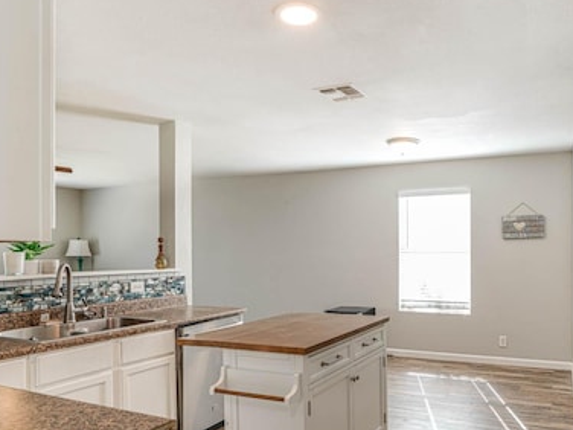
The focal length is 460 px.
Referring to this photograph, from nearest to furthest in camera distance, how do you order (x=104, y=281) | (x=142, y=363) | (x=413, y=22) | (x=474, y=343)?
1. (x=413, y=22)
2. (x=142, y=363)
3. (x=104, y=281)
4. (x=474, y=343)

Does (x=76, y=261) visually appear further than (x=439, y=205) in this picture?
Yes

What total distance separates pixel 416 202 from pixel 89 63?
377cm

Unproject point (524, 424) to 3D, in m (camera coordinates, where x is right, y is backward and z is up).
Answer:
(1.76, -3.04, -1.55)

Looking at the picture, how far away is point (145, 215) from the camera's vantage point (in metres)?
7.53

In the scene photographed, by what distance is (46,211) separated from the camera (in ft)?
3.41

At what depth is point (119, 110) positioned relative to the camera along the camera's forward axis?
3756 millimetres

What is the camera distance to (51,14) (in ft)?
3.57

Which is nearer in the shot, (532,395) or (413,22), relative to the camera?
(413,22)

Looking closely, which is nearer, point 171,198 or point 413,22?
point 413,22

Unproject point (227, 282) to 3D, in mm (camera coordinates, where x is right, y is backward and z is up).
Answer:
(-810, -6886, -1006)

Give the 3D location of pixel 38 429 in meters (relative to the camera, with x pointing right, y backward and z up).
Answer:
(-0.55, -1.11, -0.49)

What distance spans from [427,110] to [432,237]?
2.29m

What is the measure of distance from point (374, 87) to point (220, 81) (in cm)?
96

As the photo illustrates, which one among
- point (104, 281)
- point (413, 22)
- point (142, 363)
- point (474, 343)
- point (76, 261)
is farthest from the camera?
point (76, 261)

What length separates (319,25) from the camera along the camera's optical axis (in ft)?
7.32

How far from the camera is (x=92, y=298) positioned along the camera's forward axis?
3.37 meters

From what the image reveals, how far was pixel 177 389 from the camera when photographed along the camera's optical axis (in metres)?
3.07

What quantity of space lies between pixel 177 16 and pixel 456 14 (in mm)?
1244

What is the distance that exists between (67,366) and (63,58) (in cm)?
164

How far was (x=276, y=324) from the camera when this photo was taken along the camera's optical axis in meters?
2.58

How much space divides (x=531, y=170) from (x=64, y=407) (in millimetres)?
4807

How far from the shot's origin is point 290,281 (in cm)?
630
